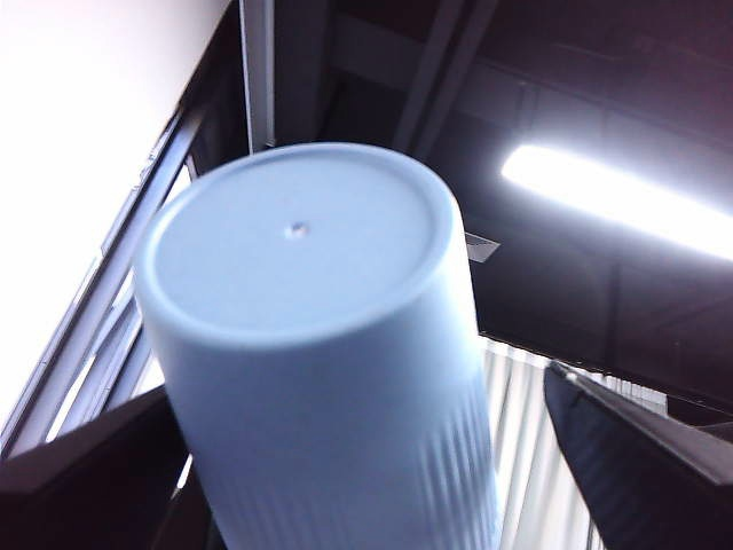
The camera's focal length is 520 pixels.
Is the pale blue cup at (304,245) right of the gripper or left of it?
left
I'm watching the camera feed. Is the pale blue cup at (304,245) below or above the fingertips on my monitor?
above
